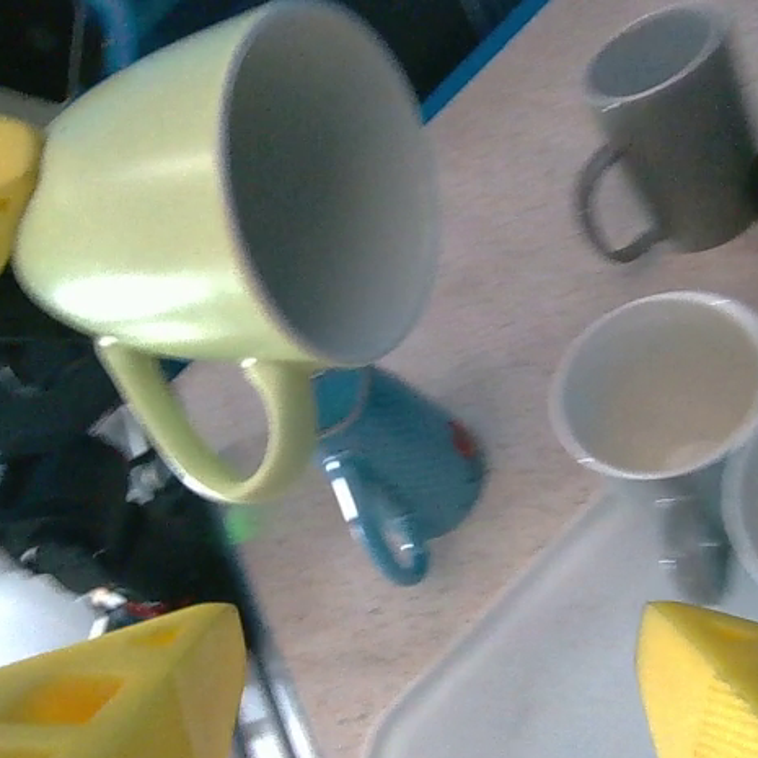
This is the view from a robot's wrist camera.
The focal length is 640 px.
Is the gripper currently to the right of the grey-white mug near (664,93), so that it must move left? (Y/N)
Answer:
N
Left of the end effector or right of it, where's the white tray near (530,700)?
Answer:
right
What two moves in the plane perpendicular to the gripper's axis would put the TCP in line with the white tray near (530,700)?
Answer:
right 4.6 cm / down 18.8 cm
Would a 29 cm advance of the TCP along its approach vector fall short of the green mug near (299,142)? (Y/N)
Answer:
N
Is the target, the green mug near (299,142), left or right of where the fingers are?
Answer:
left
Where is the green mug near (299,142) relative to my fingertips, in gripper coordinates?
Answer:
left 3.8 cm / up 5.8 cm / forward 12.1 cm
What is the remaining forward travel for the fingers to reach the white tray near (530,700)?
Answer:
around 13.8 cm
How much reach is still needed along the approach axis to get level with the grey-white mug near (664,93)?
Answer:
around 27.8 cm
